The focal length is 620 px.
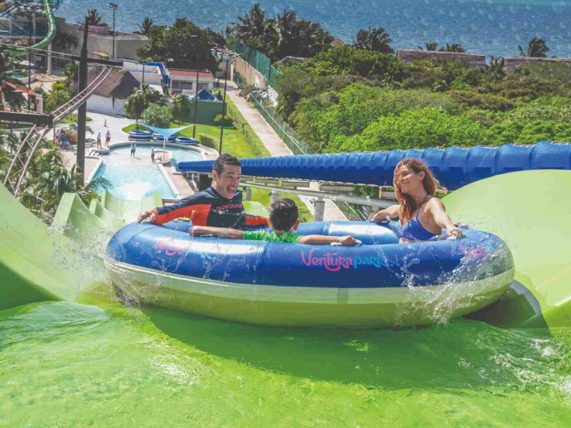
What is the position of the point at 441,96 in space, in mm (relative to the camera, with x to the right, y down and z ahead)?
(9010, -6816, 36061)

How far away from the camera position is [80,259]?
7.58m

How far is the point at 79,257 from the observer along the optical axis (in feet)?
25.1

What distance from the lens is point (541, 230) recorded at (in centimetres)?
676

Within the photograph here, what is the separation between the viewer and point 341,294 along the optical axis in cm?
528

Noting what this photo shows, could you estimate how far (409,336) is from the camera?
557 centimetres

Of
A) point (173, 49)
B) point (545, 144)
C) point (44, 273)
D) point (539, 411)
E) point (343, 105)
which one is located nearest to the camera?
point (539, 411)

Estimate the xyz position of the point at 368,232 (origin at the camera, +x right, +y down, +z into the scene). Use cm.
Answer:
(90, 20, 676)

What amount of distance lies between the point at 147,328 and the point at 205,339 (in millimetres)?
587

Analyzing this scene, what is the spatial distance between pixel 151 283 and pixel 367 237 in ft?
7.70

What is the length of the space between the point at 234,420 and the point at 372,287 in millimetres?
1657

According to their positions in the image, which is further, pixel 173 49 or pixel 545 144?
pixel 173 49

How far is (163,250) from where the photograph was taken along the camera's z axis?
18.8 ft

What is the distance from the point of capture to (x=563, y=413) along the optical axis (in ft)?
14.9

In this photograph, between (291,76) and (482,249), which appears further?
(291,76)

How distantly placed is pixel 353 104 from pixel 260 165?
20931mm

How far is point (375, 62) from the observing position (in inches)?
2041

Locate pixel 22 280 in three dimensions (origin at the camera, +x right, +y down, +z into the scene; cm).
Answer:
(-265, 67, 620)

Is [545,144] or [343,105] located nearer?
[545,144]

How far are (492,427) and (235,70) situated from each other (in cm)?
6982

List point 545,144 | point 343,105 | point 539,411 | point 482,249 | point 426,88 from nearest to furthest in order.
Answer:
point 539,411, point 482,249, point 545,144, point 343,105, point 426,88

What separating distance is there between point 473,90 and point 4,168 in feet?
110

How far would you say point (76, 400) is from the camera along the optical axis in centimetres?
444
